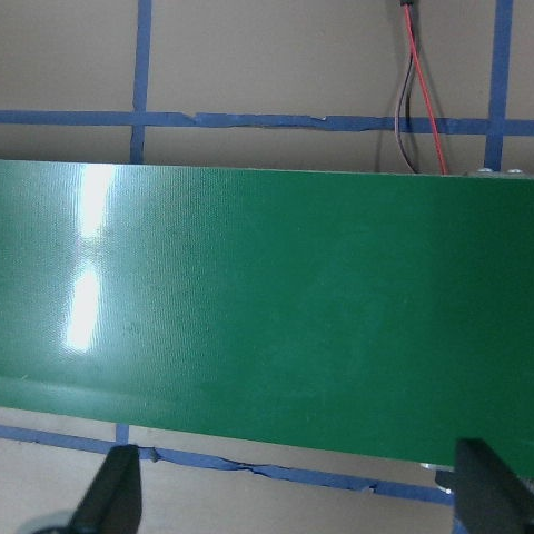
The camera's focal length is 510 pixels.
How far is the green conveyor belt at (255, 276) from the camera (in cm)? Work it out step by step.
Actual size ≈ 14.7 cm
Endpoints: (249, 438), (259, 170)
Apparent size = √((259 − 249)² + (438 − 170)²) = 268 px
Depth = focal length × actual size / apparent size = 510 × 14.7 / 268 = 28.0 cm
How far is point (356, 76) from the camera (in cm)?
33.4
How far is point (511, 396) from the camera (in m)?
0.261
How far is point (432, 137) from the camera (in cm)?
32.8
